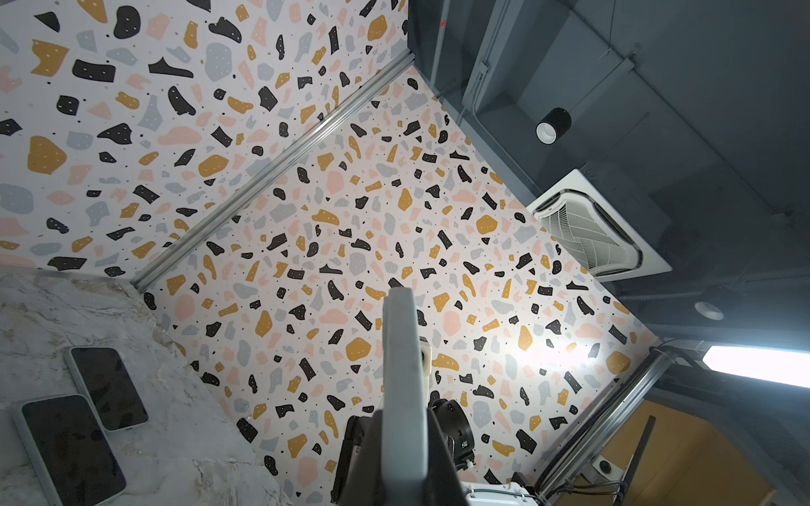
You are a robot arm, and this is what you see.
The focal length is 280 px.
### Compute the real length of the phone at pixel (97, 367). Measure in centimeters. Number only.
14.9

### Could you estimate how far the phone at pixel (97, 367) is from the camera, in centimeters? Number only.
46.0

